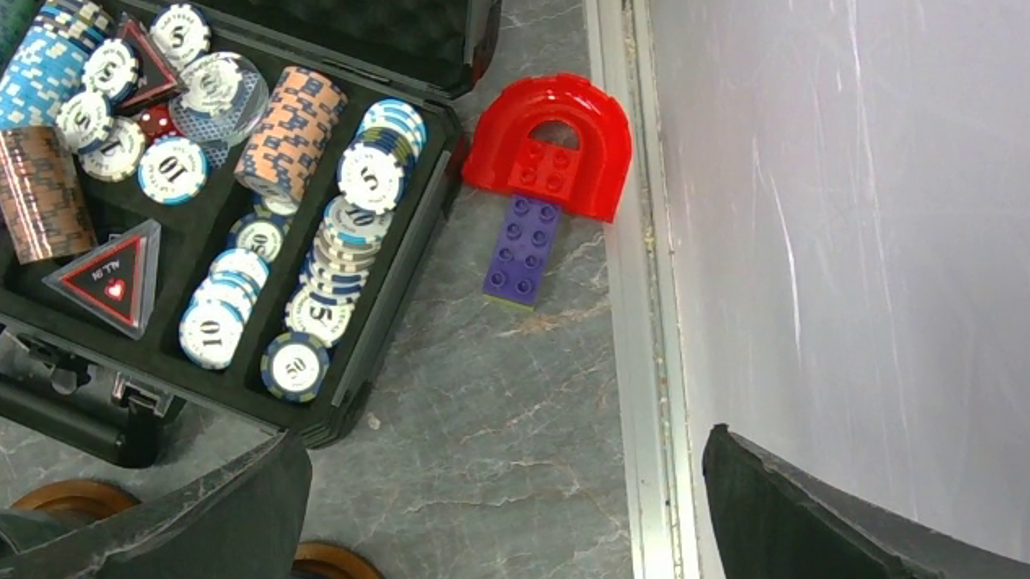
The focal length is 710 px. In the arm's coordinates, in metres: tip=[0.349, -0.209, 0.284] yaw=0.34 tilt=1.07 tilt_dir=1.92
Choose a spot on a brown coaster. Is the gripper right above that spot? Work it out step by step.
Brown coaster: pixel (326, 560)
Going straight down, the gripper lands at: (518, 480)
Offset right in the image ~ -0.112 m
Offset up in the image ~ -0.045 m
Image right, in the arm's axes = (cos(yaw), sin(yaw)) = (cos(0.34), sin(0.34)) = (0.943, 0.333)
Image up, in the arm's axes = (-sin(yaw), cos(yaw)) = (-0.333, 0.943)
Move = offset right * image right + offset up * image up = -0.112 * (0.943, 0.333) + (-0.045) * (-0.333, 0.943) = (-0.091, -0.080) m
Goal = tip + move = (0.349, -0.209) + (-0.091, -0.080) = (0.258, -0.289) m
Distance to move = sqrt((-0.091)**2 + (-0.080)**2) = 0.121 m
Lined up (within 0.02 m)? 0.121 >= 0.02, so no
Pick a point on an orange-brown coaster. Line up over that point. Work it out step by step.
Orange-brown coaster: pixel (87, 496)
Going straight down, the gripper lands at: (518, 480)
Offset right in the image ~ -0.257 m
Offset up in the image ~ -0.009 m
Image right, in the arm's axes = (cos(yaw), sin(yaw)) = (cos(0.34), sin(0.34)) = (0.943, 0.333)
Image up, in the arm's axes = (-sin(yaw), cos(yaw)) = (-0.333, 0.943)
Move = offset right * image right + offset up * image up = -0.257 * (0.943, 0.333) + (-0.009) * (-0.333, 0.943) = (-0.239, -0.094) m
Goal = tip + move = (0.349, -0.209) + (-0.239, -0.094) = (0.110, -0.303) m
Distance to move = sqrt((-0.239)**2 + (-0.094)**2) = 0.257 m
Lined up already (within 0.02 m)? 0.257 >= 0.02, so no
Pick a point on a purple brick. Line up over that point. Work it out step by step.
Purple brick: pixel (523, 251)
Going straight down, the gripper lands at: (518, 480)
Offset right in the image ~ 0.003 m
Offset up in the image ~ 0.136 m
Image right, in the arm's axes = (cos(yaw), sin(yaw)) = (cos(0.34), sin(0.34)) = (0.943, 0.333)
Image up, in the arm's axes = (-sin(yaw), cos(yaw)) = (-0.333, 0.943)
Move = offset right * image right + offset up * image up = 0.003 * (0.943, 0.333) + 0.136 * (-0.333, 0.943) = (-0.042, 0.129) m
Goal = tip + move = (0.349, -0.209) + (-0.042, 0.129) = (0.307, -0.080) m
Distance to move = sqrt((-0.042)**2 + 0.129**2) = 0.136 m
Lined up already (within 0.02 m)? 0.136 >= 0.02, so no
